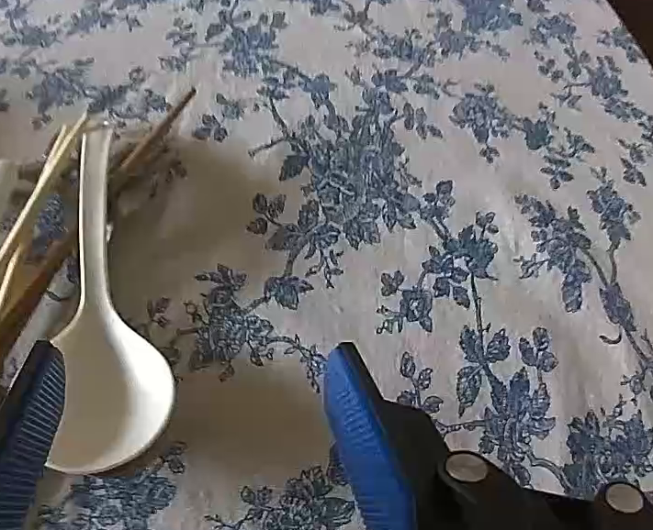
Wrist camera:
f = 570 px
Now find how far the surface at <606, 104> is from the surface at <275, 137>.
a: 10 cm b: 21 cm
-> b
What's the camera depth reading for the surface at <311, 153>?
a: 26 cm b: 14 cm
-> a
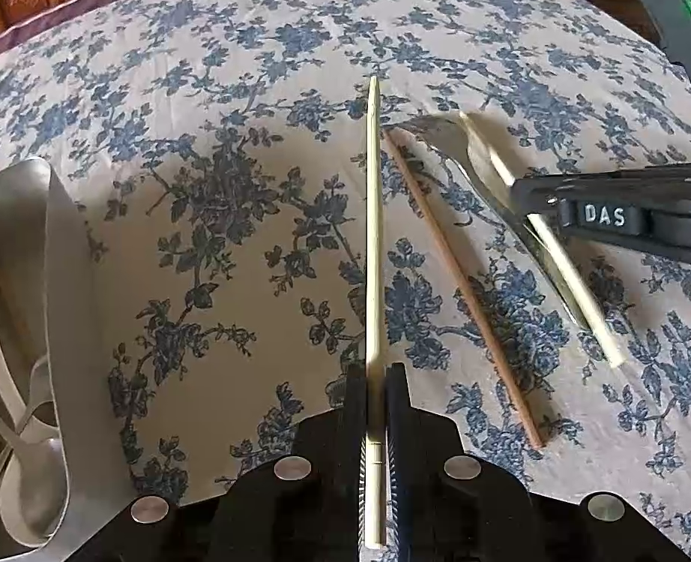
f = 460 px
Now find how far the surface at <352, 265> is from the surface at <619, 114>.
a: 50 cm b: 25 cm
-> b
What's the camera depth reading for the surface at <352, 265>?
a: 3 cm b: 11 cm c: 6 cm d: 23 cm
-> d
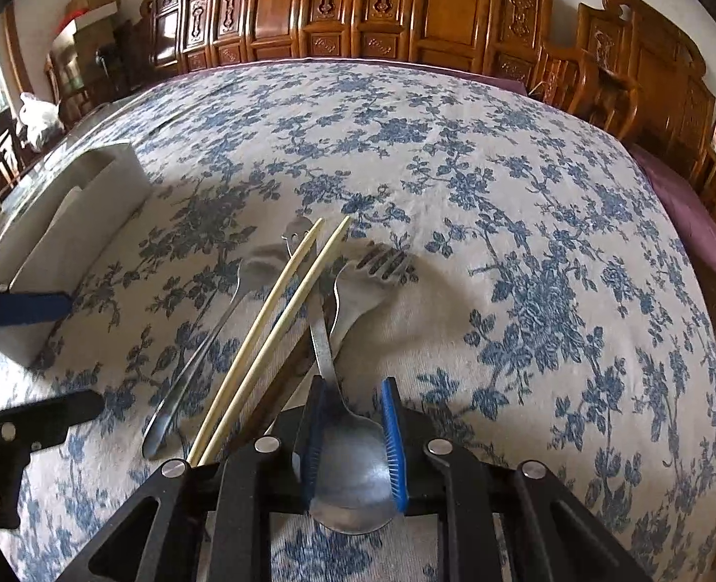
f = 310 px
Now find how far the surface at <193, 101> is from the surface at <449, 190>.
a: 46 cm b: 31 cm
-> a
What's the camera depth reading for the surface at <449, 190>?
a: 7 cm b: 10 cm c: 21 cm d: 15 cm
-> c
